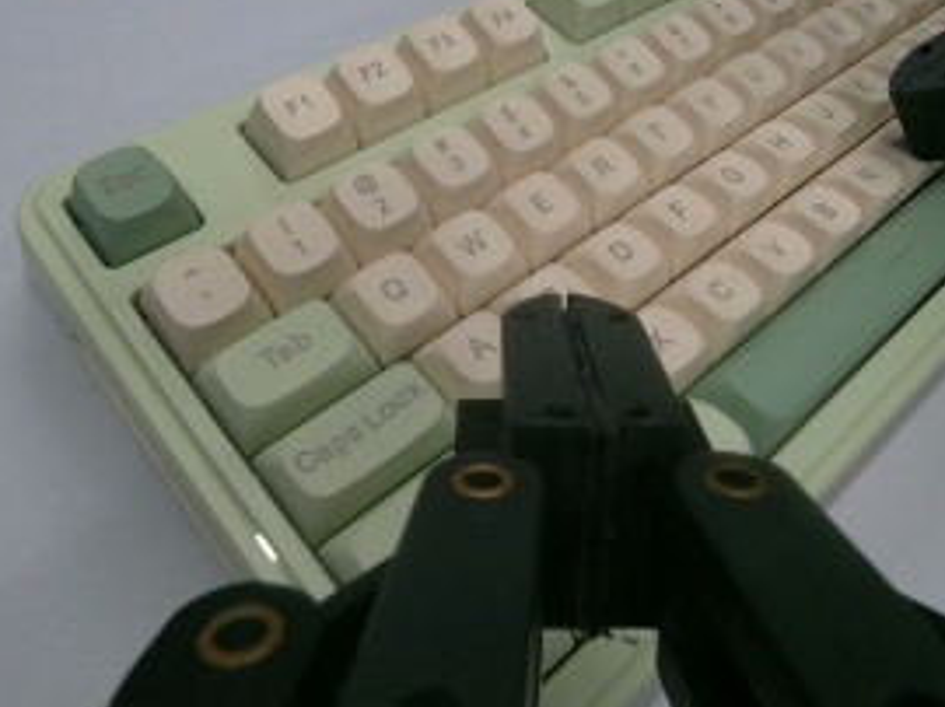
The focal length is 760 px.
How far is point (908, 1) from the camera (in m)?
0.22
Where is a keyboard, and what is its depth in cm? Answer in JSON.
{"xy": [614, 134], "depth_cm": 17.3}
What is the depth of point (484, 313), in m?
0.14
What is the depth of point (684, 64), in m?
0.19
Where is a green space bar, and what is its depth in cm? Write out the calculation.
Position in the image: (778, 376)
Opposite edges: (843, 257), (903, 316)
Size in the image = √((903 − 843)² + (316 − 257)²) = 84 px
True size ≈ 1.7 cm
Depth = focal length × true size / size in the image = 760 × 1.7 / 84 = 15.4 cm
